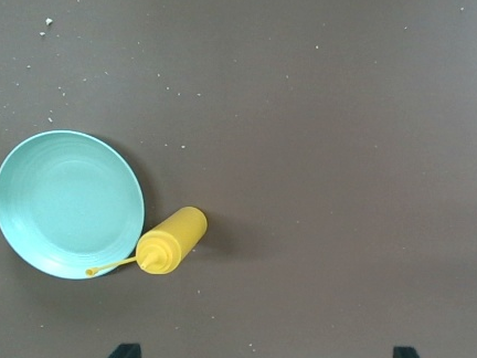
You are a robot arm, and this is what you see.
(1) the mint green plate at pixel 67,196 how wide
A: 11.7 centimetres
B: 19.3 centimetres
Solution: B
(2) So how far away from us is the mint green plate at pixel 67,196 in this picture?
A: 57.4 centimetres
B: 32.8 centimetres
Solution: A
